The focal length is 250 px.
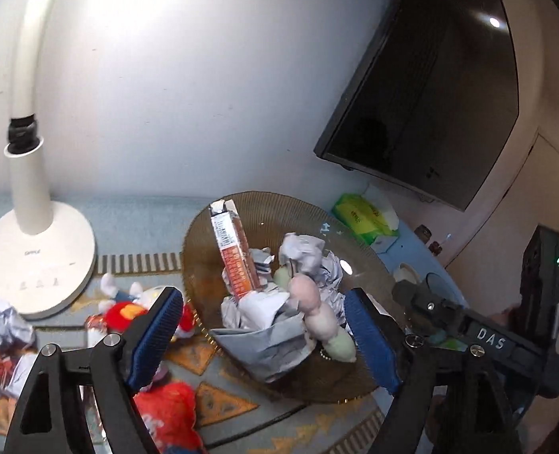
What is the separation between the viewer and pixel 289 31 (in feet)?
0.769

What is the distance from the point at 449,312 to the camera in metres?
0.125

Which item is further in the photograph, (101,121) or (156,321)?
(101,121)

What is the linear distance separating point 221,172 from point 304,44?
22.3 centimetres

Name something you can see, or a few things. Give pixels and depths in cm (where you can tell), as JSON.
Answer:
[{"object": "red snack bag", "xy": [172, 425], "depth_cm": 12.3}, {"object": "orange carton", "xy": [234, 253], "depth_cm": 21.3}, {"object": "grey folded paper wad", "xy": [264, 341], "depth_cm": 16.4}, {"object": "crumpled paper ball", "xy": [5, 321]}]

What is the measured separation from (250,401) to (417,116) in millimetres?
403

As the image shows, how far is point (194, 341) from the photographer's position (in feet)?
0.687

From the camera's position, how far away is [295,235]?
28.1 cm

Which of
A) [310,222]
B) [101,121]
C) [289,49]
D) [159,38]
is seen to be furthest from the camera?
[310,222]

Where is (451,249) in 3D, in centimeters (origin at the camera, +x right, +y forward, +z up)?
(157.9, 182.8, -21.0)

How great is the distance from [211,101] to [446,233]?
1.437 metres

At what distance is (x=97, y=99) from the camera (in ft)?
0.623

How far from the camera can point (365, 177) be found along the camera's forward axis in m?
0.522

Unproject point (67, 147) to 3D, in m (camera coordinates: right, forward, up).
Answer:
(-0.256, 0.202, 0.098)

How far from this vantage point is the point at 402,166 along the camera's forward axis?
0.357 metres

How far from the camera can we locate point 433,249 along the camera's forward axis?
985 mm

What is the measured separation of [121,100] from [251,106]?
0.548ft

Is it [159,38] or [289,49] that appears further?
[289,49]
